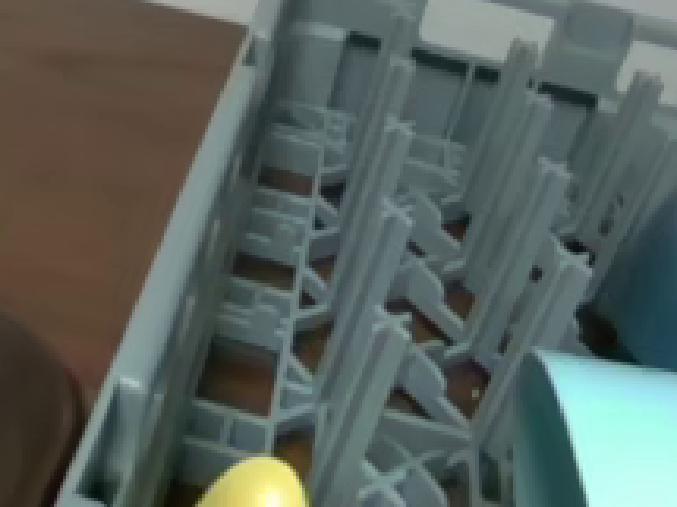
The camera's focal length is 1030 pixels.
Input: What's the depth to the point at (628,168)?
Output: 47.6 cm
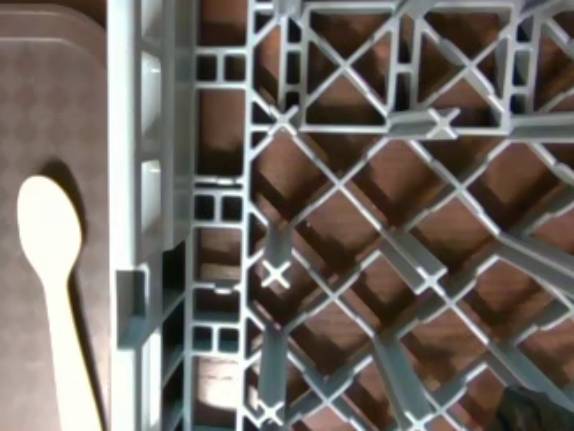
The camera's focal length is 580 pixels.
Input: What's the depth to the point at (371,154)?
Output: 27.3 cm
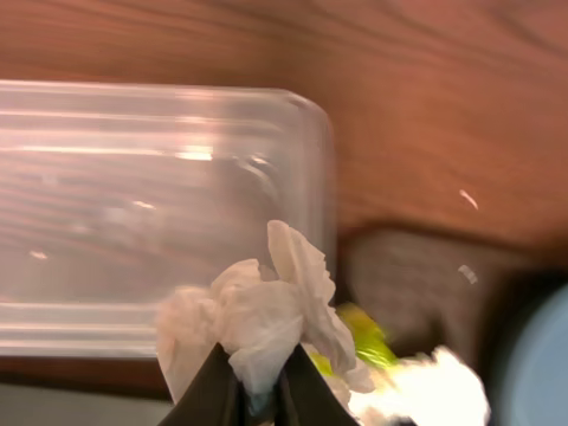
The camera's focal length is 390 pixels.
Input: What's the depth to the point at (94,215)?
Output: 27.6 cm
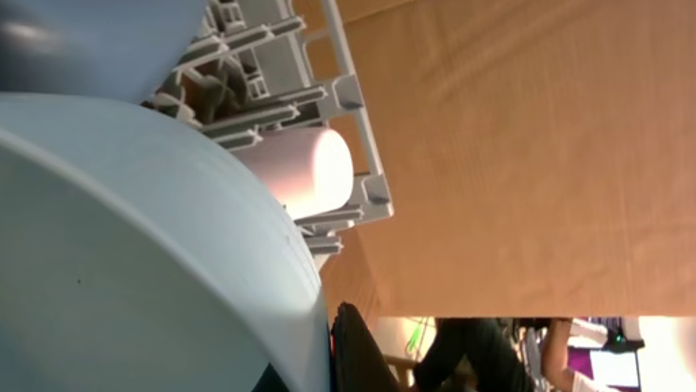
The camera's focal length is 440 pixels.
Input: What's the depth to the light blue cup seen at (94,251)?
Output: 12.7 cm
